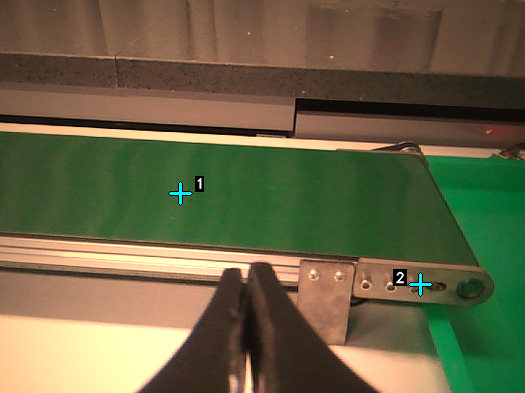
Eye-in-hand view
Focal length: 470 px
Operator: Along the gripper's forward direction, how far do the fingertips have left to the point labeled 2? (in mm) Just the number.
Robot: 140
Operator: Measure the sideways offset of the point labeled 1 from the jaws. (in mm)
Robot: left: 49
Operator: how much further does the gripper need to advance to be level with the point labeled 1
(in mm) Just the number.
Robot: 224
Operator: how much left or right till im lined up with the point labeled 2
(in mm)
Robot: right: 102
